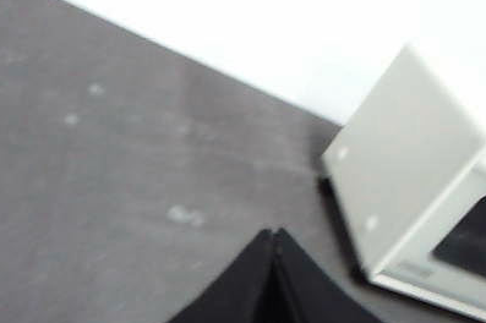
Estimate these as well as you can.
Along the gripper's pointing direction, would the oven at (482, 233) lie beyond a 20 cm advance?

Yes

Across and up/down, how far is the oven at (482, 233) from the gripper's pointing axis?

Right 19.3 cm; down 19.3 cm

